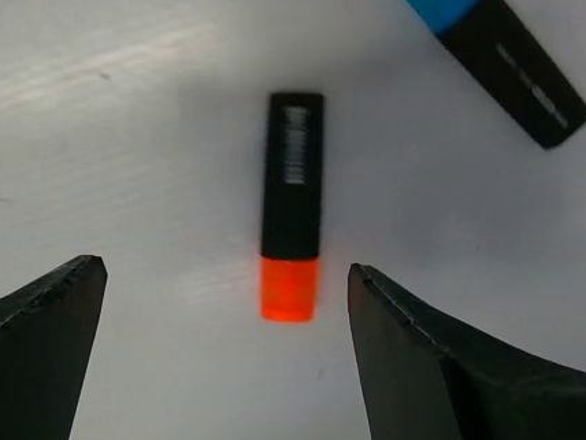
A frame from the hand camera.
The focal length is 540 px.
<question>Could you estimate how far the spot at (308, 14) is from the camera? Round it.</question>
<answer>Around 23 centimetres</answer>
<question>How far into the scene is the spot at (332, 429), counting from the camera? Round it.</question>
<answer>Around 30 centimetres</answer>
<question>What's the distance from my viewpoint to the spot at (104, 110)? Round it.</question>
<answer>Around 23 centimetres</answer>
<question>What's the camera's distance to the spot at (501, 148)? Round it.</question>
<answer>Around 25 centimetres</answer>
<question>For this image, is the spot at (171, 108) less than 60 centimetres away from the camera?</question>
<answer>Yes</answer>
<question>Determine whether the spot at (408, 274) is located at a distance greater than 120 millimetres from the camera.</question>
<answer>Yes</answer>
